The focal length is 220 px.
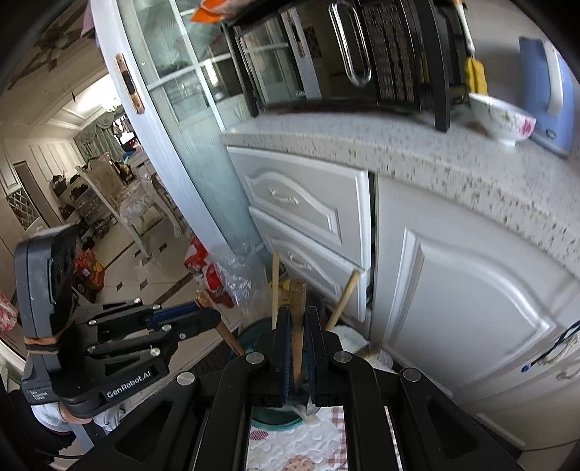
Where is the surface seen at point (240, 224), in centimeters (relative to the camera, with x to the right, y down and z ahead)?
(-18.9, -11.9, 78.9)

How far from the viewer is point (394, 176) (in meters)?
0.242

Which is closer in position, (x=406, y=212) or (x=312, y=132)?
(x=406, y=212)

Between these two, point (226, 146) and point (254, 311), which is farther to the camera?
point (254, 311)

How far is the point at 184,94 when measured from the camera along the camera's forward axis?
1.499ft

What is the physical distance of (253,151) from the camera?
0.474 meters

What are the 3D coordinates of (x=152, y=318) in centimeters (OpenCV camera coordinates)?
(-11.4, 4.9, 15.1)

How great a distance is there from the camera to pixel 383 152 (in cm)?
23.1

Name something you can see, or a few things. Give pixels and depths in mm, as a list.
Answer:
- wooden chopstick [297,300]: 121 mm

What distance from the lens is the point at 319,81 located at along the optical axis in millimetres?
328

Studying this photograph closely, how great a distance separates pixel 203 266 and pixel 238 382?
1034 millimetres

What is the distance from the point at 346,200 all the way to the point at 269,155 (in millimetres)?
204

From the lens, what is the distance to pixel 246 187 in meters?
0.645

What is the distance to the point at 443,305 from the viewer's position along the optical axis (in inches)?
12.87

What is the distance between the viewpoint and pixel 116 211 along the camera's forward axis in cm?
138.2

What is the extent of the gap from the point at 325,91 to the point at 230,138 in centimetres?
29.4

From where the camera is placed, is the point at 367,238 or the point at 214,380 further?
the point at 367,238

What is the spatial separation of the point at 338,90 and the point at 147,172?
5.028 ft
